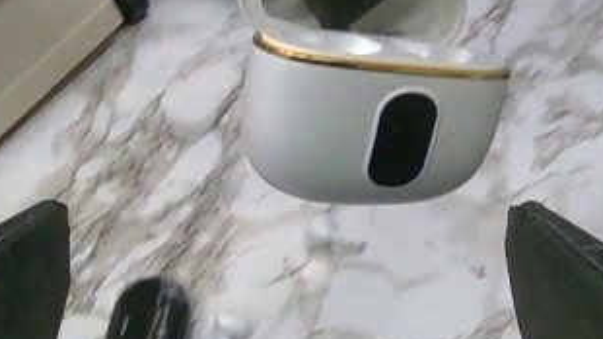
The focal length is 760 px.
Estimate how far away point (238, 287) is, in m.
0.406
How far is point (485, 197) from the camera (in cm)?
43.4
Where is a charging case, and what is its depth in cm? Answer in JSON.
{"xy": [374, 115], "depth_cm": 13.8}
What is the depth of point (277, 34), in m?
0.142
